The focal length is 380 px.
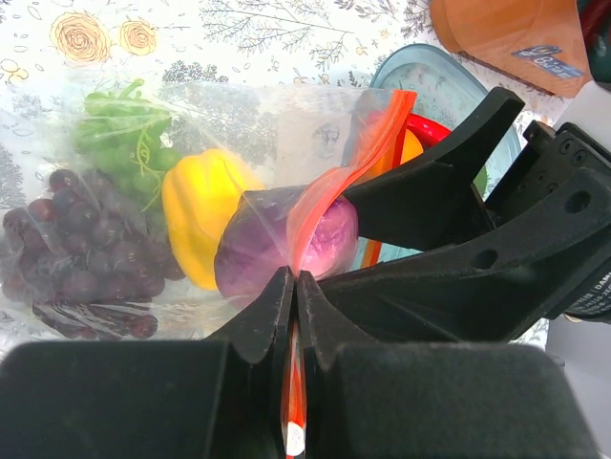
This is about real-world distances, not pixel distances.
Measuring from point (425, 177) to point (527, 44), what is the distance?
0.328 meters

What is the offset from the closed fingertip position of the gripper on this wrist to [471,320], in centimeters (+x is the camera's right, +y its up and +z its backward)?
(7.4, -1.9, -0.6)

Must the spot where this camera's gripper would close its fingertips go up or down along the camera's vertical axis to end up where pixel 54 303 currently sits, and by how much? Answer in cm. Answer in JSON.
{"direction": "down", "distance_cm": 3.2}

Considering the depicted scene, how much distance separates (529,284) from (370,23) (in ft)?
1.204

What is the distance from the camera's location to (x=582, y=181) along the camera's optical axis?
11.7 centimetres

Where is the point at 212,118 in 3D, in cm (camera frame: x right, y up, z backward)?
(-7.5, 10.1, -32.8)

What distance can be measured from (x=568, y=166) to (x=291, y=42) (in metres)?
0.291

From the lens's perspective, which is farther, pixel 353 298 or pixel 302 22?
pixel 302 22

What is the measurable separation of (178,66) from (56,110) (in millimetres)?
100

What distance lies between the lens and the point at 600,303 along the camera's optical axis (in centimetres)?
16.1

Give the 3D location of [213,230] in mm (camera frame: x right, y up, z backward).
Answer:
(-55, 1, -242)

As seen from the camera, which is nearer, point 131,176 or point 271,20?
point 131,176

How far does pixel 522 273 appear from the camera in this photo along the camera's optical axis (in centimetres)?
13.5

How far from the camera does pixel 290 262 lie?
5.80 inches

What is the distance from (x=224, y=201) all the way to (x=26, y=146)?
15.6 cm

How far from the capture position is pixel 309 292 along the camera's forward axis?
11.4cm

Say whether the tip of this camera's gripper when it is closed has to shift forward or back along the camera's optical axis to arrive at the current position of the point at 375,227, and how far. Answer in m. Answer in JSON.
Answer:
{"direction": "forward", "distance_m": 0.072}

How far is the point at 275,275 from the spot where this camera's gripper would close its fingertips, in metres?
0.019

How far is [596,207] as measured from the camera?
11.0 centimetres

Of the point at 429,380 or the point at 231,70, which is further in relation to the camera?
the point at 231,70

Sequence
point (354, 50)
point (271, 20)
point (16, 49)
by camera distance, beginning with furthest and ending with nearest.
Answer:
point (354, 50) > point (271, 20) > point (16, 49)

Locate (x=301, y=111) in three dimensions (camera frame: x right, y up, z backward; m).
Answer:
(0.003, 0.117, -0.361)

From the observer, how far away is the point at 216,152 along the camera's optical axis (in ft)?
0.831

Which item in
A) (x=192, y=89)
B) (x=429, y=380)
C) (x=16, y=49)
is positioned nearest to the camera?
(x=429, y=380)

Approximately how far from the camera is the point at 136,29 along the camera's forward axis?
29.4 cm

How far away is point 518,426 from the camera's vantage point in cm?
2.9

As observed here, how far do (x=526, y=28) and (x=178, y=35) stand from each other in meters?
0.343
